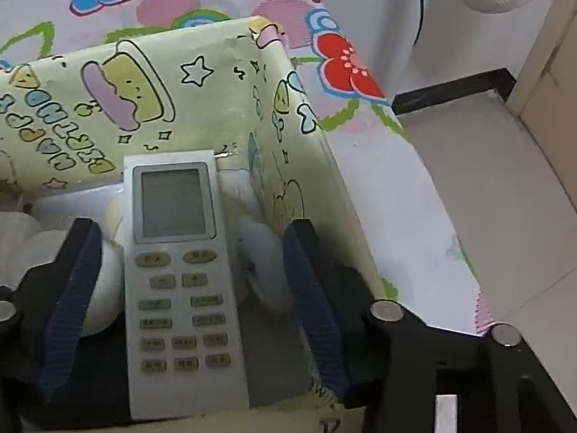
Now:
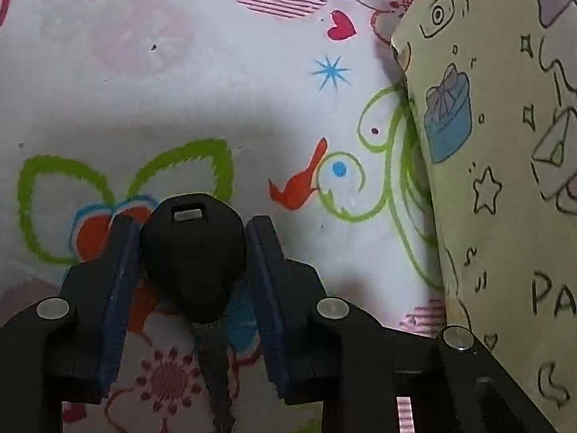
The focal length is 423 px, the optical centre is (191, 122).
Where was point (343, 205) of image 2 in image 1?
out of view
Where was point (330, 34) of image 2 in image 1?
out of view
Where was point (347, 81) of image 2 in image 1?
out of view
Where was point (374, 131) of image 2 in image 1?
out of view
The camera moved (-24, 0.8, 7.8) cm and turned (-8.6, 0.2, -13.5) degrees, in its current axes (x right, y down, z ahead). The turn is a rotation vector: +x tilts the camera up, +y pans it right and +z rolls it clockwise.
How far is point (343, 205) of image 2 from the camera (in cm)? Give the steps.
Match in image 1: out of view, so can't triangulate
Estimated depth ≈ 13.6 cm
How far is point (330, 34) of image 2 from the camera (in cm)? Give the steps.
Match in image 1: out of view, so can't triangulate
Estimated depth ≈ 17.6 cm
